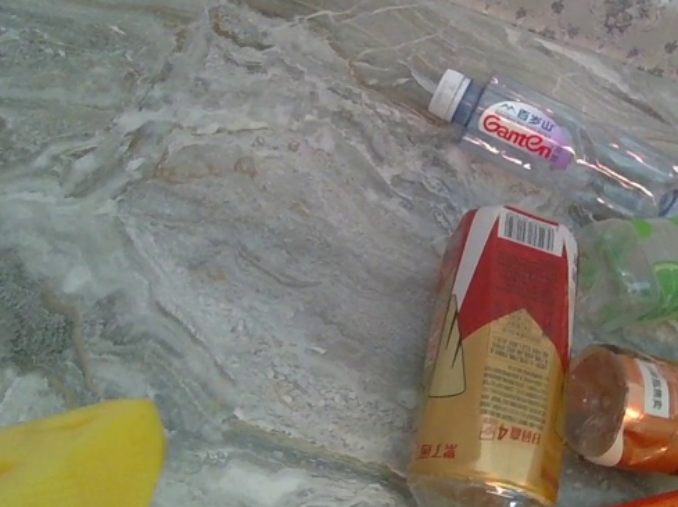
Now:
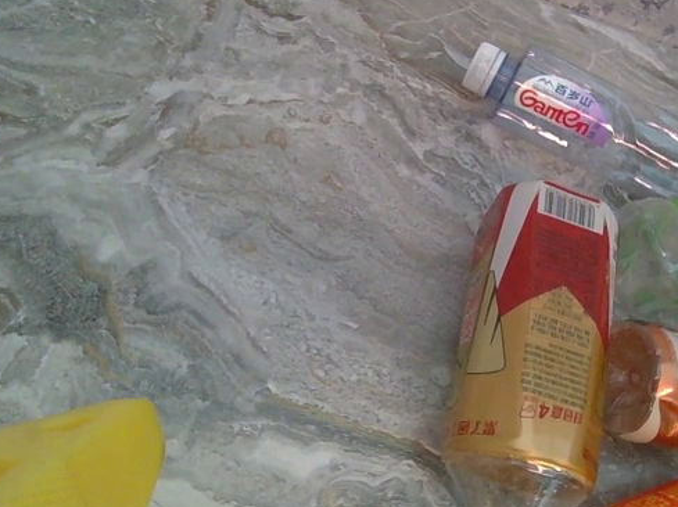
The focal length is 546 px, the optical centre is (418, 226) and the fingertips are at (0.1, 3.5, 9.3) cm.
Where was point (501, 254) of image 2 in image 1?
[462, 278]
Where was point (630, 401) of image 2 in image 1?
[598, 424]
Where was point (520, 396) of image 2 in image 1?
[479, 419]
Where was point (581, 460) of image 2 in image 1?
[539, 480]
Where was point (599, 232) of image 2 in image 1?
[558, 254]
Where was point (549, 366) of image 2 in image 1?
[508, 388]
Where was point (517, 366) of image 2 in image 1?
[477, 389]
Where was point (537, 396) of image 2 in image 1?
[496, 418]
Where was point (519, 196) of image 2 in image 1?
[480, 220]
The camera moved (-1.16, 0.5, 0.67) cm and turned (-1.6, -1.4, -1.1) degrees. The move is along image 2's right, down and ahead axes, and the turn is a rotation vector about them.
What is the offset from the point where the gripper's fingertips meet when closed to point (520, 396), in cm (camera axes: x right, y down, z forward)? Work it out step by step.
In image 1: (479, 419)
Lens distortion: small
Without the rotation = (479, 419) rotated by (1.6, 1.4, 1.1) degrees = (488, 404)
Parallax in x = 488 - 520 = -32 px
Pixels from centre = 488 - 418 = 70 px
Depth = (focal length * move right - pixels from centre * move ahead) / parallax = (546 * (-1.16) - 70 * 0.67) / (-32) = (-633.36 - 46.9) / (-32) = -680.26 / (-32) = 21.3 cm
Right of the camera = (x - centre x) * depth / focal length = (520 - 418) * 21.3 / 546 = 4.0 cm
Down from the camera = (y - centre y) * depth / focal length = (396 - 226) * 21.3 / 546 = 6.6 cm
From the fingertips = (right, down, depth) - fingertips = (4.0, 6.6, 21.3) - (0.1, 3.5, 9.3) = (3.9, 3.1, 12.0) cm
Between the fingers? no
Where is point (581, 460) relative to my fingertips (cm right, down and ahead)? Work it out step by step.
In image 1: (539, 480)
Lens distortion: small
Without the rotation = (539, 480) rotated by (1.6, 1.4, 1.1) degrees = (547, 465)
Parallax in x = 547 - 581 = -34 px
Pixels from centre = 547 - 418 = 129 px
Depth = (focal length * move right - pixels from centre * move ahead) / parallax = (546 * (-1.16) - 129 * 0.67) / (-34) = (-633.36 - 86.43) / (-34) = -719.79 / (-34) = 21.2 cm
Right of the camera = (x - centre x) * depth / focal length = (581 - 418) * 21.2 / 546 = 6.3 cm
Down from the camera = (y - centre y) * depth / focal length = (460 - 226) * 21.2 / 546 = 9.1 cm
From the fingertips = (right, down, depth) - fingertips = (6.3, 9.1, 21.2) - (0.1, 3.5, 9.3) = (6.2, 5.6, 11.9) cm
Between the fingers? no
